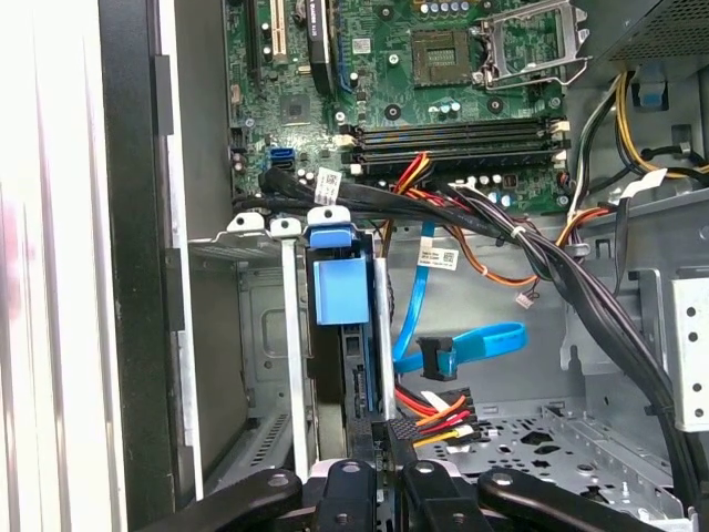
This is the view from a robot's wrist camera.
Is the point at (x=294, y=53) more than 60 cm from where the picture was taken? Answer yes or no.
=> No.
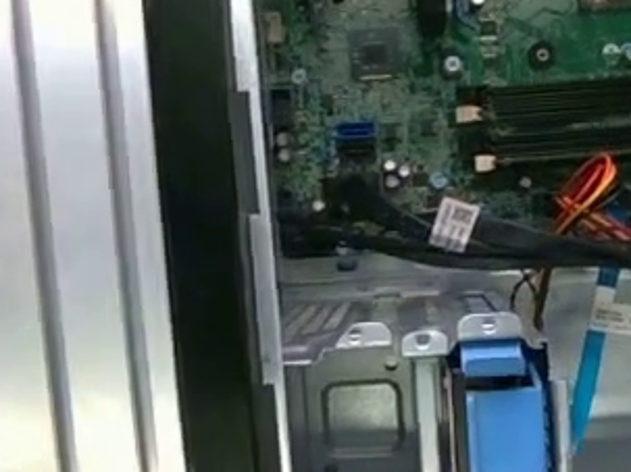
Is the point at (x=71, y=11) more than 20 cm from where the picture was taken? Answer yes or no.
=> Yes.
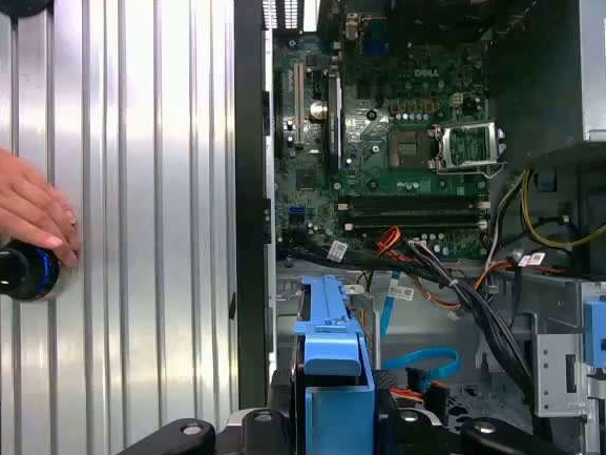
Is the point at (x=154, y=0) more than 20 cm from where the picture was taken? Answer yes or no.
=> Yes.
